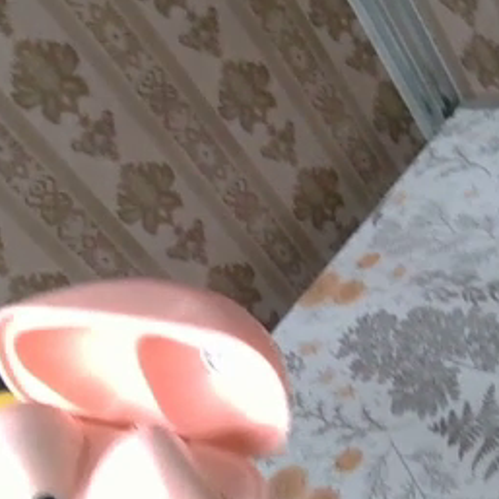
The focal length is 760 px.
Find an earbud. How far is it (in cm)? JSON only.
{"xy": [150, 490], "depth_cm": 8.7}
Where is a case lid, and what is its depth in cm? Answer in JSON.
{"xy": [127, 350], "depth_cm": 10.1}
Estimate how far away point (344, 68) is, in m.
0.796
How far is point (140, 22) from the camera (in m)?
0.667
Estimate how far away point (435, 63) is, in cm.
82.3
